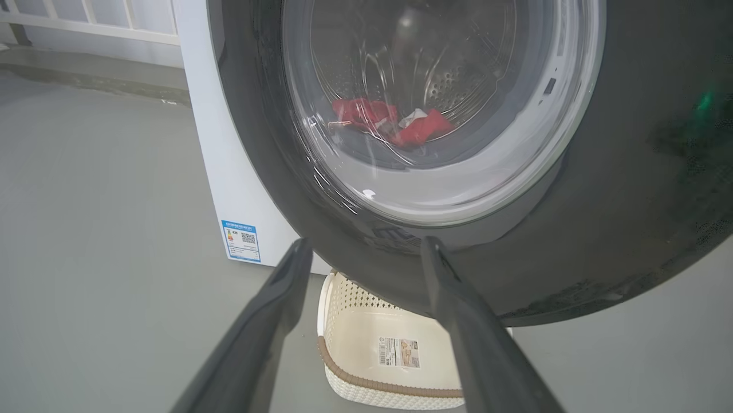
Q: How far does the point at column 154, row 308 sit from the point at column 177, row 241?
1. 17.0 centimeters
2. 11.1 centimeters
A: 1
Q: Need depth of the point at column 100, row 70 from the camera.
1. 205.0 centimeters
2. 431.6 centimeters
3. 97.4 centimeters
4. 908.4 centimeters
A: 3
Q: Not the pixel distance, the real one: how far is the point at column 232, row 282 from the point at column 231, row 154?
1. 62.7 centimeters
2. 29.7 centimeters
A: 2
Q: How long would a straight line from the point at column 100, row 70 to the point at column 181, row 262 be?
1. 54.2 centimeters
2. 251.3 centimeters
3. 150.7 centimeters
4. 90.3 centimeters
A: 4
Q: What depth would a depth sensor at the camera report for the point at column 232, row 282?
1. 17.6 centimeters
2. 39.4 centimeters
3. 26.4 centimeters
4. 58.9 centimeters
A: 4
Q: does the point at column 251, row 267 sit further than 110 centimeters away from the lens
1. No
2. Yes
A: 1
